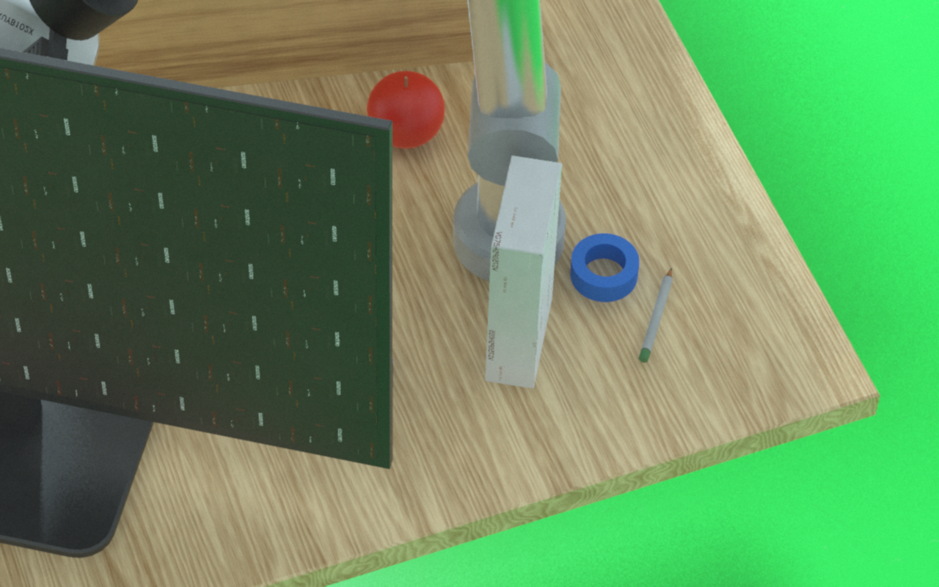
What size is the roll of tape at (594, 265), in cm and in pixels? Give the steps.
Actual size ~ 5.2 cm
Endpoints: (570, 263), (637, 271)
Size in pixels = sqrt((637 - 570)**2 + (271 - 263)**2) = 67 px
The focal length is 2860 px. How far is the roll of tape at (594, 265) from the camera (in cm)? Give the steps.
Distance = focal length * actual size / size in pixels = 2860 * 5.2 / 67 = 222.0 cm
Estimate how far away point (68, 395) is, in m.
2.04
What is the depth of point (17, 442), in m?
2.11
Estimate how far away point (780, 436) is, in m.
2.16
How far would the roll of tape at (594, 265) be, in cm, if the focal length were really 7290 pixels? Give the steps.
Distance = focal length * actual size / size in pixels = 7290 * 5.2 / 67 = 565.8 cm
